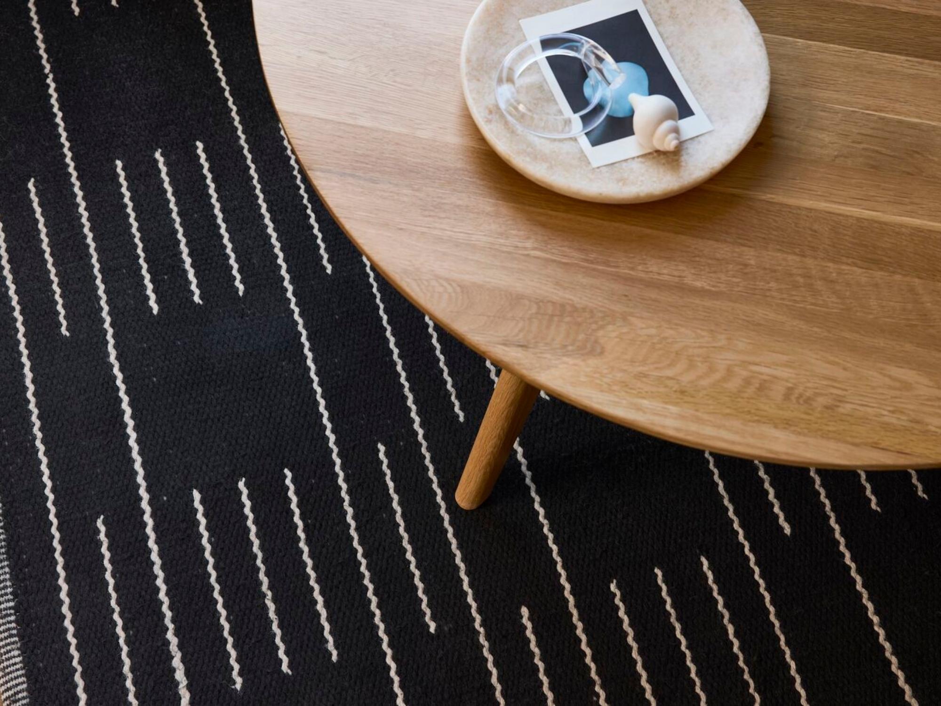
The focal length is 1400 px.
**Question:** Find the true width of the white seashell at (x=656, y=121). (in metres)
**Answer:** roughly 0.035 metres

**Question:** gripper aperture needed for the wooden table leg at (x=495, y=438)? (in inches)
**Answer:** roughly 1.3 inches

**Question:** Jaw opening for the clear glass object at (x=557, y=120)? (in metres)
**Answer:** roughly 0.077 metres

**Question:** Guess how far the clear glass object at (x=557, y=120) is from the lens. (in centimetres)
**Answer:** roughly 103.1 centimetres

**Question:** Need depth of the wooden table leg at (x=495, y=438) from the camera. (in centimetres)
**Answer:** roughly 122.9 centimetres

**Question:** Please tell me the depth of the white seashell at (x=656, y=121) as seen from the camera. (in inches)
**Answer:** roughly 39.4 inches

